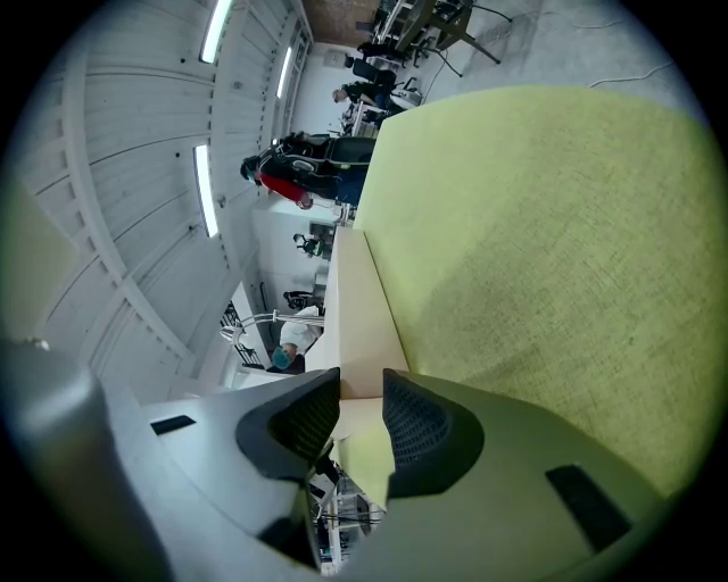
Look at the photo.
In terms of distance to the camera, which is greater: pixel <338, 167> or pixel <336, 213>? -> Pixel <336, 213>.
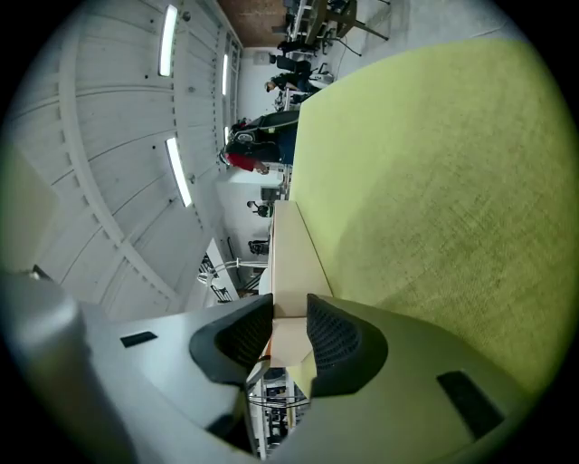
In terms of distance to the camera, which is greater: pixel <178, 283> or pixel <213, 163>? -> Pixel <213, 163>.
